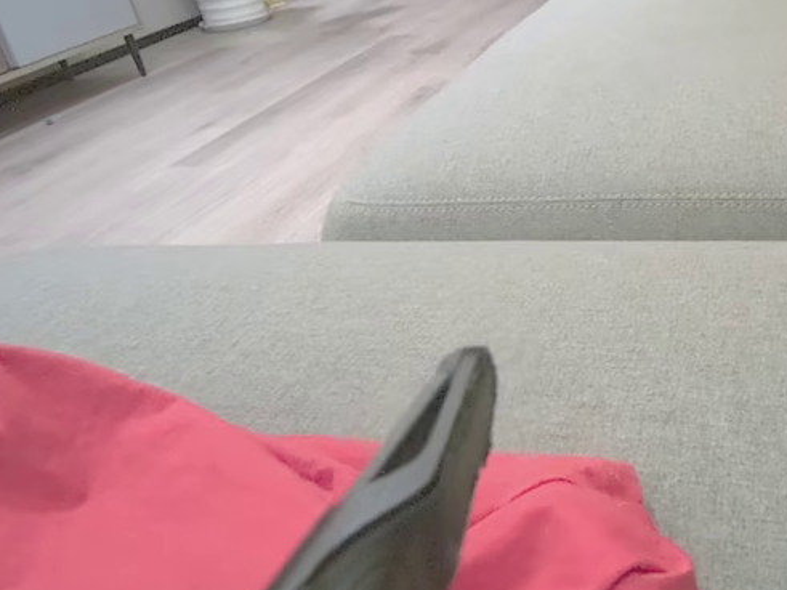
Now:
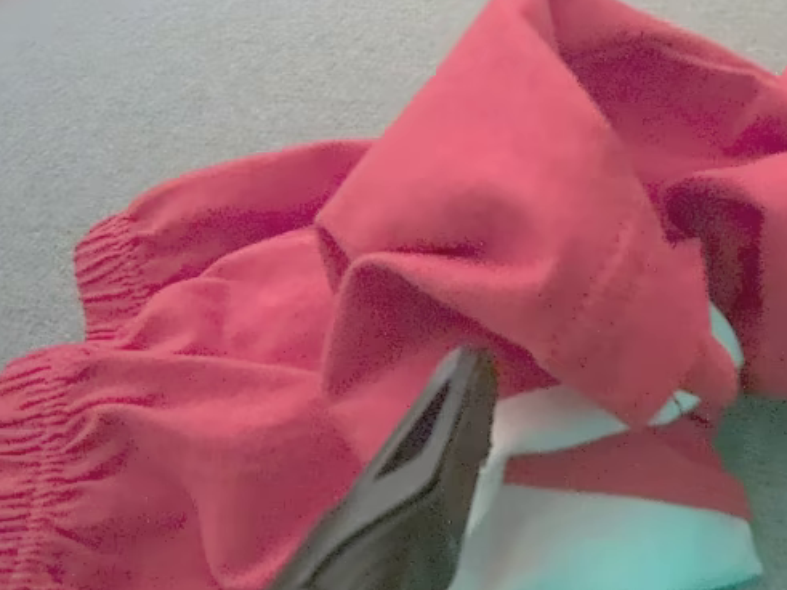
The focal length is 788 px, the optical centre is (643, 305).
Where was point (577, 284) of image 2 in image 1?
out of view
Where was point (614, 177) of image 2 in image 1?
hidden
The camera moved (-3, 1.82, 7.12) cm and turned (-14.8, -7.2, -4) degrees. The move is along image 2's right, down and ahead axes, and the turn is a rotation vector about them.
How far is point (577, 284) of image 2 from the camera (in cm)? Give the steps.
Match in image 1: out of view, so can't triangulate
Depth ≈ 11.1 cm
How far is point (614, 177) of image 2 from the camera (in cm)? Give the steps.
Match in image 1: hidden, so can't triangulate
Depth ≈ 11.7 cm
